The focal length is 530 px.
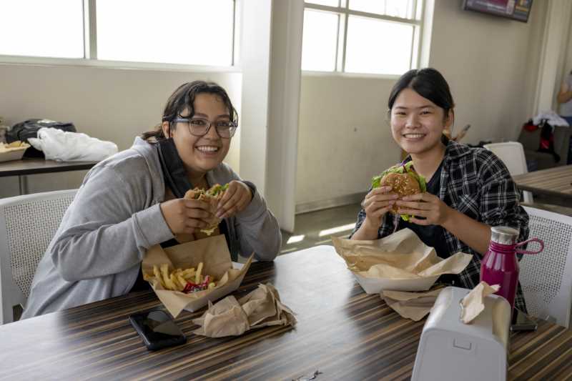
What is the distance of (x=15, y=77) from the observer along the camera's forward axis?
3.43m

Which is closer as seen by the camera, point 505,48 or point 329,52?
point 329,52

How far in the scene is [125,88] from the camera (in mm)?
3969

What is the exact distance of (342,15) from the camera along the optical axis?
17.5 ft

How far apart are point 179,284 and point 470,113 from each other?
20.7 ft

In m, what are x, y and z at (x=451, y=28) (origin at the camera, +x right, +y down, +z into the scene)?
(1.94, -1.89, 6.24)

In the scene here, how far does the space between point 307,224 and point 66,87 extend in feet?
7.79

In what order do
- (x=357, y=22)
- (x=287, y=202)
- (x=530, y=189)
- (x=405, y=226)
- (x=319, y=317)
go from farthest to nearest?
(x=357, y=22)
(x=287, y=202)
(x=530, y=189)
(x=405, y=226)
(x=319, y=317)

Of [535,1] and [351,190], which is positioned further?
[535,1]

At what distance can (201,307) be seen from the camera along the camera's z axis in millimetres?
1266

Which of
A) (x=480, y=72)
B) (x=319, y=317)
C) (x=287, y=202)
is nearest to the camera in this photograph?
(x=319, y=317)

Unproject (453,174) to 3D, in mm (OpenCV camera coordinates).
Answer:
(556, -55, 1767)

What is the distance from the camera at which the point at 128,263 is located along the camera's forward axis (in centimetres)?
136

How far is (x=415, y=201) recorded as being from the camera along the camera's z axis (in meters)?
1.50

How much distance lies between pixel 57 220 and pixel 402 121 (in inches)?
46.3

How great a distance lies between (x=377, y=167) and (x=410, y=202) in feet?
15.0

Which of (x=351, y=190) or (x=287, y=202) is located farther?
(x=351, y=190)

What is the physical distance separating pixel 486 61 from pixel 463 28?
0.76 m

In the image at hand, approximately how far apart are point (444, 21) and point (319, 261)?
5.26 m

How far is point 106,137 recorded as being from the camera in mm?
3930

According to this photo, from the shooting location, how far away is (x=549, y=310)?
67.7 inches

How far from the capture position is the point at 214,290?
1.26 metres

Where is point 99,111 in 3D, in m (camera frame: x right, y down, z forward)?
(-1.35, -0.58, 3.86)
